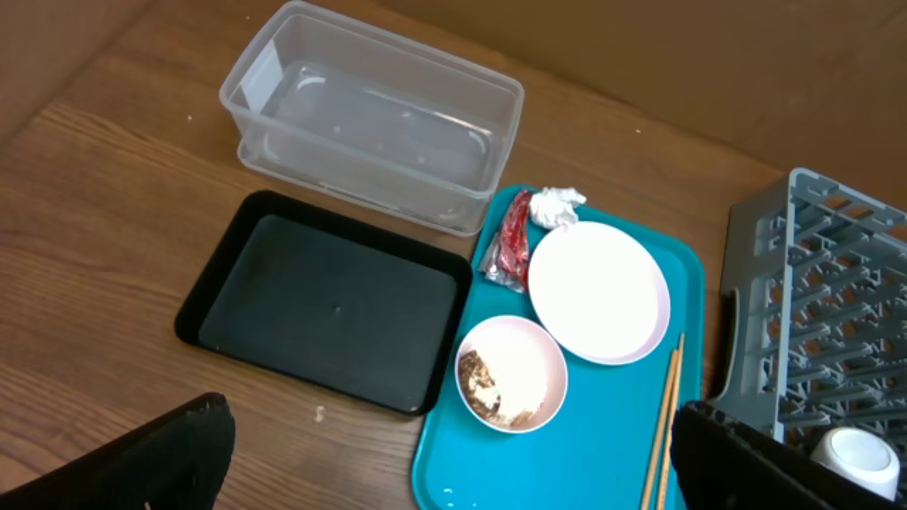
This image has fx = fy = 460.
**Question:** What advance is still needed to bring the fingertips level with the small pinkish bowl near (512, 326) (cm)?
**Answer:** About 35.0 centimetres.

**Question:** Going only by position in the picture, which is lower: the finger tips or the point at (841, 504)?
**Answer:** The point at (841, 504).

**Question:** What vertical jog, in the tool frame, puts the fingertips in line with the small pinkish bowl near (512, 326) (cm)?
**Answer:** 21.9 centimetres down.

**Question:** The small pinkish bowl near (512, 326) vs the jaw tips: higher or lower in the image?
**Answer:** Higher.

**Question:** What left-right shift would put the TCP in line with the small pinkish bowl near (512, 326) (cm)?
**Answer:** 6.3 centimetres right.

